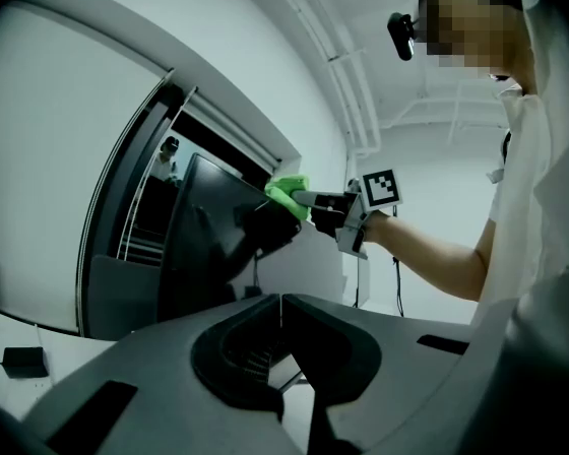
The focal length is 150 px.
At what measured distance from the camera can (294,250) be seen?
29.8 centimetres

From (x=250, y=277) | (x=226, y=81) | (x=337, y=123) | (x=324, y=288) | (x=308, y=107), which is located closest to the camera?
(x=250, y=277)

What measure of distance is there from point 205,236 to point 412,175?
8.148 feet

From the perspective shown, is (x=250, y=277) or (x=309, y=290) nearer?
(x=250, y=277)

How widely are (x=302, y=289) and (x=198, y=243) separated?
0.785 feet

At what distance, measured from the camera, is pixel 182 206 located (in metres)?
0.131

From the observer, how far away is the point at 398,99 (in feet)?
4.775

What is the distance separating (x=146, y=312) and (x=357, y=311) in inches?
19.94

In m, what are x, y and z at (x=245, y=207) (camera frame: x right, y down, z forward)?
(-0.052, -0.026, 0.199)

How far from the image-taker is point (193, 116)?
0.572m

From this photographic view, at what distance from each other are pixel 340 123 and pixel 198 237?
2.196 metres

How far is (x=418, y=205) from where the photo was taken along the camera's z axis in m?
1.585

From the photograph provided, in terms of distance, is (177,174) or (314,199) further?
(177,174)

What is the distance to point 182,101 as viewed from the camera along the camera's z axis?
532 millimetres

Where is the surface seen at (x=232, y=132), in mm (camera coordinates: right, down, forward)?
(-293, -537, 750)

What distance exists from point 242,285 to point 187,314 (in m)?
0.073

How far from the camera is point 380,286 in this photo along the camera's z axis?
1616 millimetres

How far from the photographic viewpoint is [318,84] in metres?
1.205

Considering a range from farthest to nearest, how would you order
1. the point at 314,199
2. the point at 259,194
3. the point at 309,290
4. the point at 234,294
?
the point at 309,290 > the point at 314,199 > the point at 259,194 > the point at 234,294

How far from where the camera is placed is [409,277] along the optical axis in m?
1.444

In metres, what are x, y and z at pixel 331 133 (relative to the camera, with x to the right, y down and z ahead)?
(0.520, -1.012, 1.466)

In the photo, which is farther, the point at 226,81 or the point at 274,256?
the point at 226,81

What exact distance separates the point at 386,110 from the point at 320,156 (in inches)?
63.42
